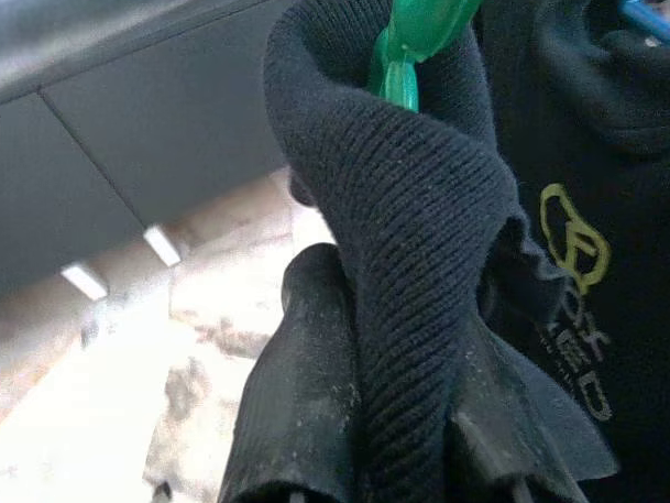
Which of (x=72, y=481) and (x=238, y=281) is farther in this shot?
(x=238, y=281)

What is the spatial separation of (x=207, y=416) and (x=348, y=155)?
2.806 feet

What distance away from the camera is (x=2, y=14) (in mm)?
569

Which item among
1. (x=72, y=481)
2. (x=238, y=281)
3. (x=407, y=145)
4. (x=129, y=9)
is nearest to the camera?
(x=407, y=145)

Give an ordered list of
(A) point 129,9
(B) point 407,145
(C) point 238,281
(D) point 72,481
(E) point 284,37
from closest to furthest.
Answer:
1. (B) point 407,145
2. (E) point 284,37
3. (A) point 129,9
4. (D) point 72,481
5. (C) point 238,281

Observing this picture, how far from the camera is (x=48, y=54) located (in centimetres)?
56.5

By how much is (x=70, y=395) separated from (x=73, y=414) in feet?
0.142

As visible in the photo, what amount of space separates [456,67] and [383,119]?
42mm

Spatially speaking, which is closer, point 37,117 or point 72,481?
point 37,117

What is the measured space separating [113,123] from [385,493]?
0.727m

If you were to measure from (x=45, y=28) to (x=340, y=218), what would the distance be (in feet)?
2.229

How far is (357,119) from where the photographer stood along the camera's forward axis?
63 mm

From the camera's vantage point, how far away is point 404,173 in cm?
5.9

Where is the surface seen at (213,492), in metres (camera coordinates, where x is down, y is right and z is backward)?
(0.407, -0.204, -0.738)

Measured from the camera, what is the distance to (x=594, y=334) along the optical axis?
0.818 ft

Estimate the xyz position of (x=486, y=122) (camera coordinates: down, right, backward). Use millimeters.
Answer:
(-30, 36, -103)

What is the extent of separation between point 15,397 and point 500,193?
1.133 metres

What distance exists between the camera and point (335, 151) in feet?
0.215

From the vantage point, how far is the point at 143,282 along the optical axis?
1.043 metres

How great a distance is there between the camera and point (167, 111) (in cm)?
68.2

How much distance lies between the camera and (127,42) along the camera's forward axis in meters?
0.586

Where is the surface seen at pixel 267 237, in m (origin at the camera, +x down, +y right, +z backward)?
(-0.034, -0.163, -1.070)
